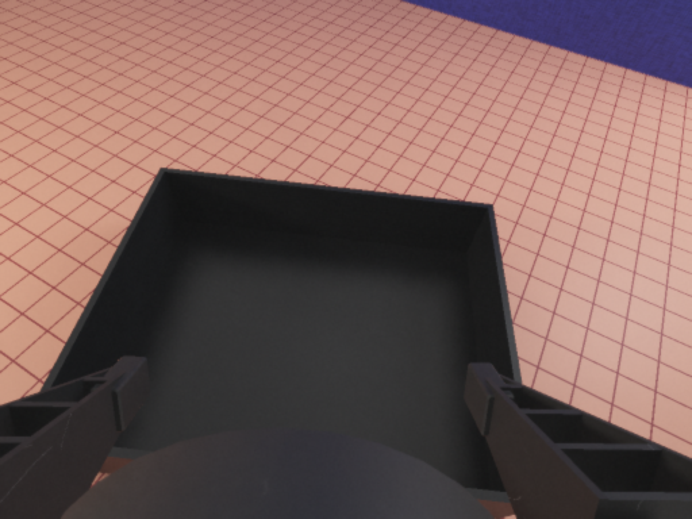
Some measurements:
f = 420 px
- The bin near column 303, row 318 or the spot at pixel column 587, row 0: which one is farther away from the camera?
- the spot at pixel column 587, row 0
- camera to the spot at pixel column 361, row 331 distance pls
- 31.8cm
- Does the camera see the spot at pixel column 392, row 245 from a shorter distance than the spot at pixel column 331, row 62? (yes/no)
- yes
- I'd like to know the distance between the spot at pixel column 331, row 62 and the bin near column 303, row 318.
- 38.3cm
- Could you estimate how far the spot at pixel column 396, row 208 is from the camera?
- 33.5cm
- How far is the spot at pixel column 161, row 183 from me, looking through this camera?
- 32.3cm
